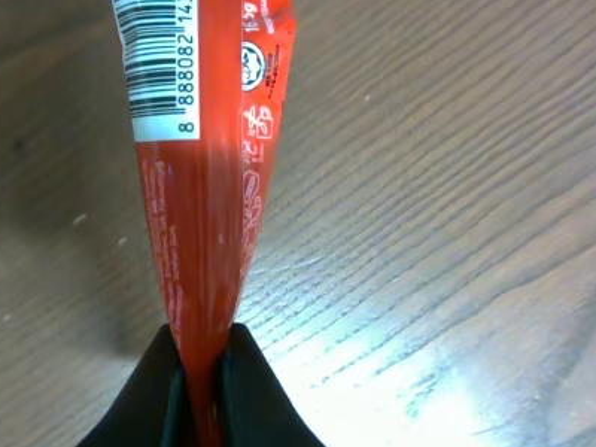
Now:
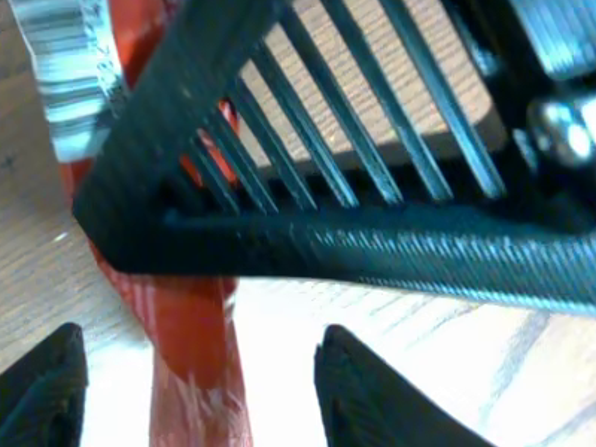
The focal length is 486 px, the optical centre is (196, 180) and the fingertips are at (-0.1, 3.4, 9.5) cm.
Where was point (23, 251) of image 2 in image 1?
[41, 235]
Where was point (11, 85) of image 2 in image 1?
[17, 63]
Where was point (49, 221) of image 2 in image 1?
[66, 204]
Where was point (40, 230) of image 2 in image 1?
[58, 213]
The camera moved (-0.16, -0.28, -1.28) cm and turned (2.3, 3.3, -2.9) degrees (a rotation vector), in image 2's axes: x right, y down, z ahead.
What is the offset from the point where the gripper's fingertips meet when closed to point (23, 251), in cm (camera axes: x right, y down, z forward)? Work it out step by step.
Match in image 1: (41, 235)
Lens distortion: small
Corrected for the turn = (41, 235) rotated by (-2.3, -3.3, 2.9) degrees = (5, 247)
Parallax in x = 5 - 23 = -18 px
Pixels from centre = 5 - 196 = -191 px
Depth = (focal length * move right - pixels from centre * move ahead) / parallax = (486 * (-0.16) - (-191) * (-1.28)) / (-18) = (-77.76 - 244.48) / (-18) = -322.24 / (-18) = 17.9 cm
Right of the camera = (x - centre x) * depth / focal length = (23 - 196) * 17.9 / 486 = -6.4 cm
Down from the camera = (y - centre y) * depth / focal length = (251 - 180) * 17.9 / 486 = 2.6 cm
From the fingertips = (right, down, depth) - fingertips = (-6.4, 2.6, 17.9) - (-0.1, 3.4, 9.5) = (-6.3, -0.8, 8.4) cm
Is that point where the fingertips would close? no
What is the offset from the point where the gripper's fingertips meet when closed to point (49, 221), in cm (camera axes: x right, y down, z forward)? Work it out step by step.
Match in image 1: (66, 204)
Lens distortion: small
Corrected for the turn = (66, 204) rotated by (-2.3, -3.3, 2.9) degrees = (34, 217)
Parallax in x = 34 - 49 = -15 px
Pixels from centre = 34 - 196 = -162 px
Depth = (focal length * move right - pixels from centre * move ahead) / parallax = (486 * (-0.16) - (-162) * (-1.28)) / (-15) = (-77.76 - 207.36) / (-15) = -285.12 / (-15) = 19.0 cm
Right of the camera = (x - centre x) * depth / focal length = (49 - 196) * 19.0 / 486 = -5.7 cm
Down from the camera = (y - centre y) * depth / focal length = (221 - 180) * 19.0 / 486 = 1.6 cm
From the fingertips = (right, down, depth) - fingertips = (-5.7, 1.6, 19.0) - (-0.1, 3.4, 9.5) = (-5.6, -1.8, 9.5) cm
Is that point where the fingertips would close? no
